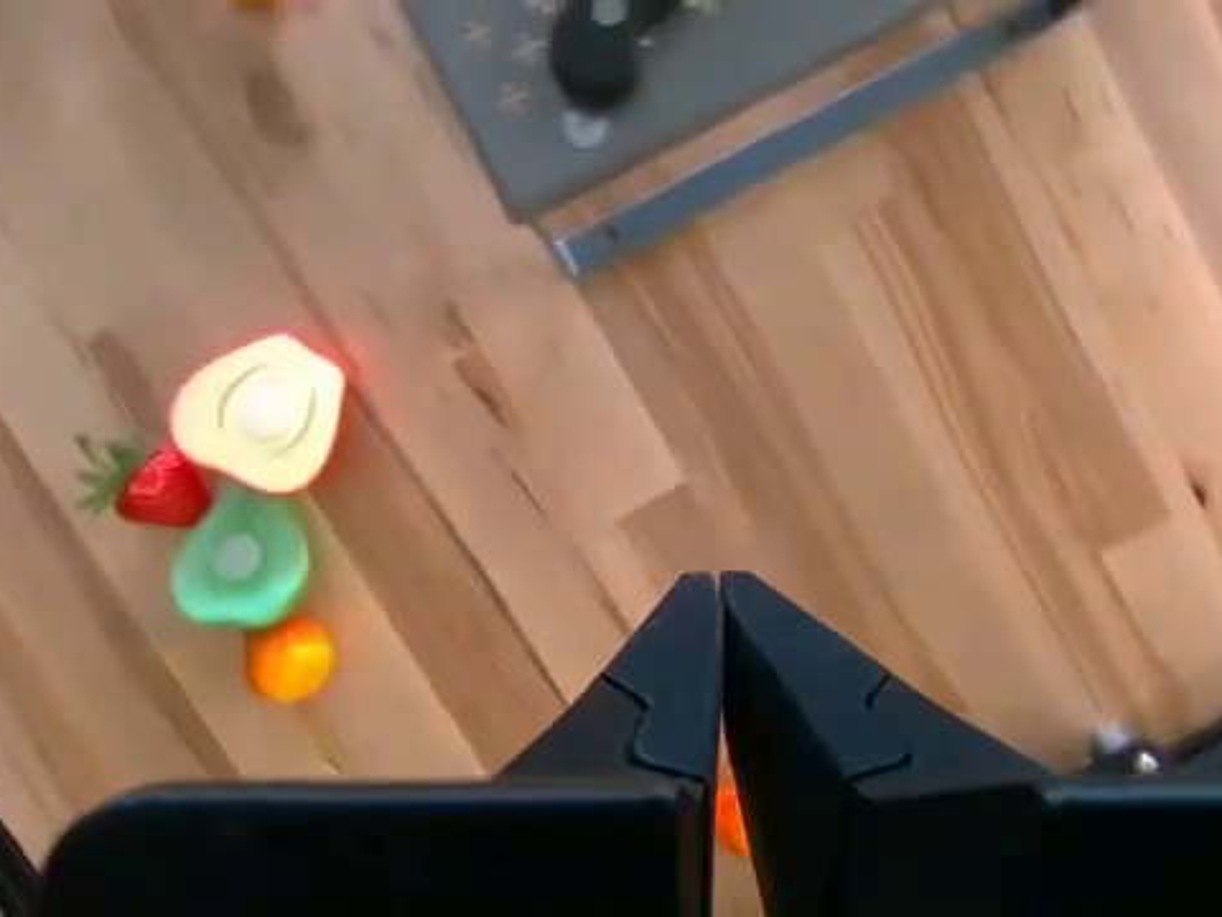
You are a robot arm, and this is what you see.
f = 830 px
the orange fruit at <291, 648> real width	1.2 inches
